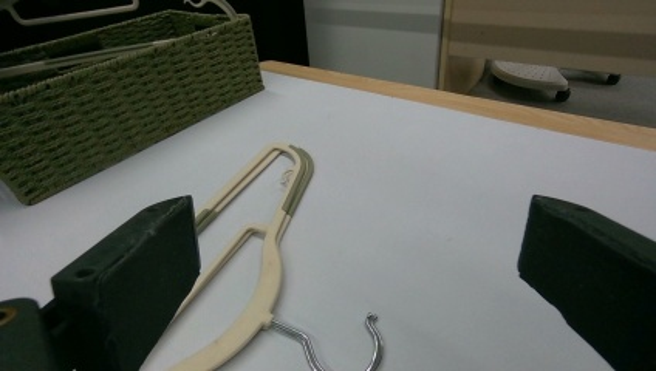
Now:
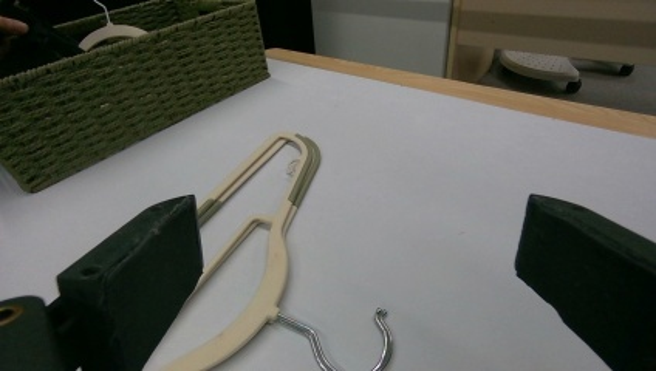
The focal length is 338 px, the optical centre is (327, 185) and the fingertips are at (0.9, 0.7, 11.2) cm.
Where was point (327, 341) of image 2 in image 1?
[319, 345]
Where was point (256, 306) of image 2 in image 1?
[250, 313]
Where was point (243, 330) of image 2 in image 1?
[238, 336]
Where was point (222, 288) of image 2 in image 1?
[217, 296]
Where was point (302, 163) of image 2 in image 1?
[296, 173]
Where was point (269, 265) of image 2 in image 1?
[264, 273]
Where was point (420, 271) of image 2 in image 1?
[410, 276]
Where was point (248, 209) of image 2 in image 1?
[243, 218]
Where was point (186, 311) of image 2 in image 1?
[181, 318]
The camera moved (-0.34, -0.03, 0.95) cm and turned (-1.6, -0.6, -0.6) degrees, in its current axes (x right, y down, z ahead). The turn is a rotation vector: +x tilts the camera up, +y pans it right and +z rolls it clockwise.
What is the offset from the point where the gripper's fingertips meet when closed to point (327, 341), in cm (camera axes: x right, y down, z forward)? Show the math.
In image 1: (319, 345)
Lens distortion: small
Corrected for the turn = (319, 345) rotated by (1.6, 0.6, 0.6) degrees = (321, 333)
Parallax in y = 333 - 341 = -8 px, too small to triangulate
Estimated depth ≈ 21.4 cm
Right of the camera = (x - centre x) · depth / focal length = (327 - 327) · 21.4 / 338 = 0.0 cm
Down from the camera = (y - centre y) · depth / focal length = (341 - 185) · 21.4 / 338 = 9.9 cm
Offset = (right, down, depth) - fingertips = (0.0, 9.9, 21.4) - (0.9, 0.7, 11.2) = (-0.9, 9.2, 10.2) cm
Would closing now pinch that exact spot? no
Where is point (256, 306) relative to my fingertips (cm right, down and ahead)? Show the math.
In image 1: (250, 313)
Lens distortion: small
Corrected for the turn = (250, 313) rotated by (1.6, 0.6, 0.6) degrees = (253, 301)
Parallax in y = 301 - 306 = -5 px, too small to triangulate
Estimated depth ≈ 23.2 cm
Right of the camera = (x - centre x) · depth / focal length = (256 - 327) · 23.2 / 338 = -4.9 cm
Down from the camera = (y - centre y) · depth / focal length = (306 - 185) · 23.2 / 338 = 8.3 cm
Offset = (right, down, depth) - fingertips = (-4.9, 8.3, 23.2) - (0.9, 0.7, 11.2) = (-5.8, 7.6, 12.0) cm
Would closing now pinch that exact spot? no
